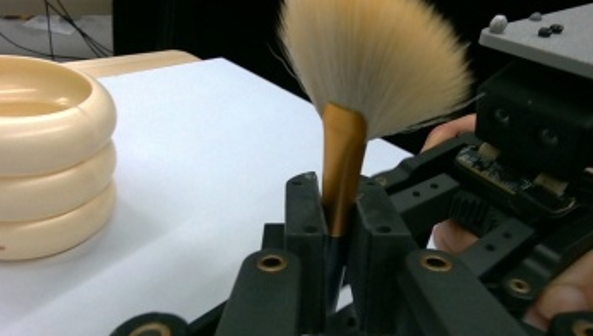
> When you look at this picture and think about how far things are from the camera, which would you say is nearer, the spot at (76, 235) or the spot at (372, 76)? Return JSON.
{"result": "spot at (372, 76)"}
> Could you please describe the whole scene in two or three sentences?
A black robotic gripper holds a fan-shaped brush upright, with pale bristles and a copper-coloured ferrule. To the left, a stack of cream-coloured rings stands on a white surface. Part of a person's hand is visible on the right behind the gripper, and the background is mostly dark.
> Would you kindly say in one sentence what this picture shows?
The picture shows a black gripper holding a fan-shaped brush above a white surface, with a stack of cream-coloured rings to the left.
> Find which of the makeup brush at (340, 144) and the spot at (530, 84) lies farther from the camera. Return JSON.
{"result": "spot at (530, 84)"}
> What distance is the spot at (194, 213) from the camera at? I need it in centimetres. Return JSON.
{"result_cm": 30.2}
